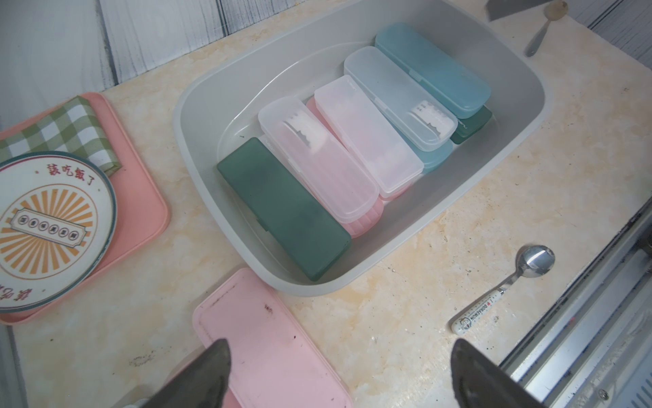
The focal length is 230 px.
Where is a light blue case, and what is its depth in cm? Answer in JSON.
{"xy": [463, 92], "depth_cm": 35.6}
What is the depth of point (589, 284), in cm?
31.0
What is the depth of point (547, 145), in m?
0.386
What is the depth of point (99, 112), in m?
0.381
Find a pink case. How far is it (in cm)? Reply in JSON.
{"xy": [282, 373], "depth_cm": 24.8}
